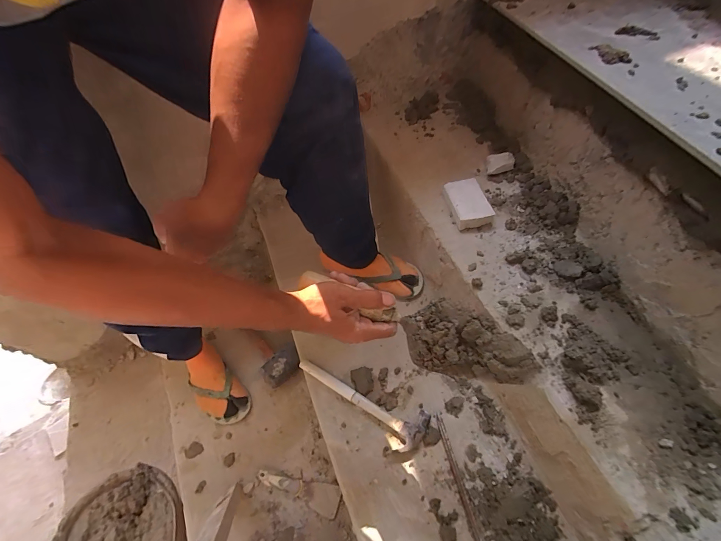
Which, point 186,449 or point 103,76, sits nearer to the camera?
point 103,76

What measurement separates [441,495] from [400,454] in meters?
0.090

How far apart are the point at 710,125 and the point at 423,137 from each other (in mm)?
609

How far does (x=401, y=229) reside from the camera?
853 mm

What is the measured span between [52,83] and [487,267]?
2.262ft

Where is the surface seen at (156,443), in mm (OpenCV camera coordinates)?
(-579, 494, 930)

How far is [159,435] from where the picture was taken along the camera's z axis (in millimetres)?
944

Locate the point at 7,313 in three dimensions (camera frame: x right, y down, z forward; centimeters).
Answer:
(-85.4, 10.5, 80.4)

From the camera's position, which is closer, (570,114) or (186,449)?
(570,114)

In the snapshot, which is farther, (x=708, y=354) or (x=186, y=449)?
(x=186, y=449)

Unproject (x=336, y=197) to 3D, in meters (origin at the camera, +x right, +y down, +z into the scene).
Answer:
(-0.041, -0.127, 0.575)

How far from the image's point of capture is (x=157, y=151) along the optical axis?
0.696 metres

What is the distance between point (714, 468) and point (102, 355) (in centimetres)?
142.1

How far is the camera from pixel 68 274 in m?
0.281

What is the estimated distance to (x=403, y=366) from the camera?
0.688 m

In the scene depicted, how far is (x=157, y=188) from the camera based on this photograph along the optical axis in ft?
2.345

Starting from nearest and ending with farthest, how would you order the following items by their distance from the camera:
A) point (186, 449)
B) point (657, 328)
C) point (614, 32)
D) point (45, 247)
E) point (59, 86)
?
1. point (45, 247)
2. point (59, 86)
3. point (657, 328)
4. point (614, 32)
5. point (186, 449)

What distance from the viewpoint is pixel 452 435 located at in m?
0.594

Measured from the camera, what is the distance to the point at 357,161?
1.729ft

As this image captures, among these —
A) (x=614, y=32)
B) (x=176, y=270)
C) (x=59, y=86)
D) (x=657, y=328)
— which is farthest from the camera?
(x=614, y=32)

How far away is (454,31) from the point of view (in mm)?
931

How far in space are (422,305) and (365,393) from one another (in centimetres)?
25.5

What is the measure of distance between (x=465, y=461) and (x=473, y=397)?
0.378 ft
